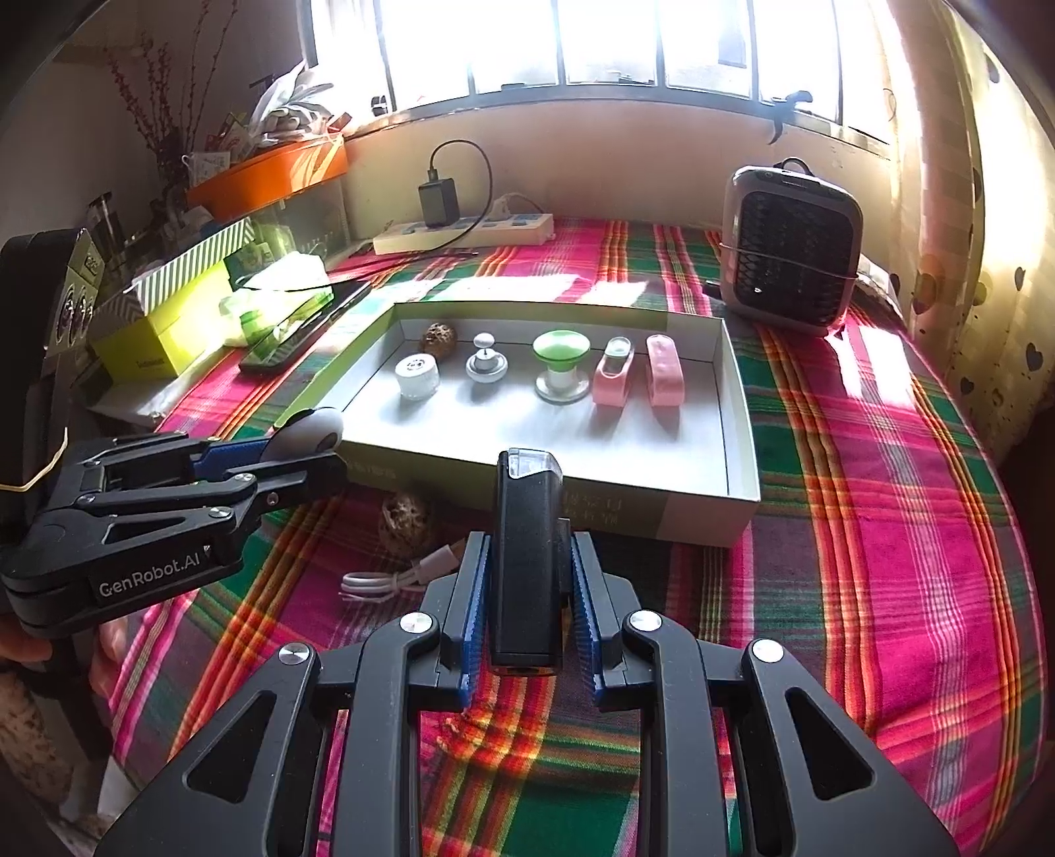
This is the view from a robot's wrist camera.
**Where would the black-and-grey round mouse land, bottom or top, once the image is given a quarter-turn counterclockwise?**
bottom

**If a robot mixed up left and right and fetched what it thought was the left one of the green-topped stopper and the black-and-grey round mouse in this image, which would it bring, the green-topped stopper or the black-and-grey round mouse?**
the green-topped stopper

**Suppose the black-and-grey round mouse and the white jar were aligned directly in front of the lens, one behind the other. Which would be hidden, the white jar or the black-and-grey round mouse?**
the white jar

**Of the black-and-grey round mouse and the white jar, is the white jar the one that isn't nearer the camera?**
yes

